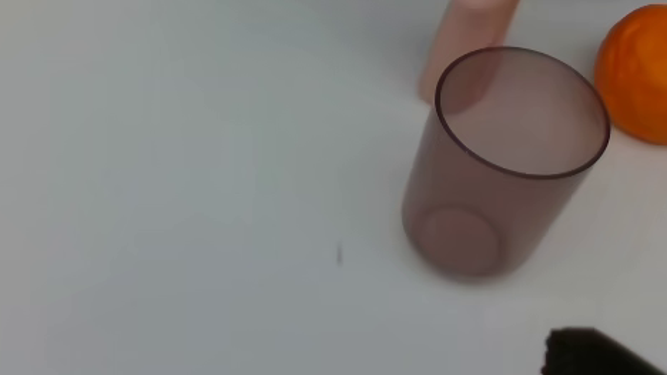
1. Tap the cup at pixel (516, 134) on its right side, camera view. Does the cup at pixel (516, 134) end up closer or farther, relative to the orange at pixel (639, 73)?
farther
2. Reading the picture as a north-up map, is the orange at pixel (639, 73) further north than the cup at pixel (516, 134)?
yes
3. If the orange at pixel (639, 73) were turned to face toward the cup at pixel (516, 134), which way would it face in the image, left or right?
left
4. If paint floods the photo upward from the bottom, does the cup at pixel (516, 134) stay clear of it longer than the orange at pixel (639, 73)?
no
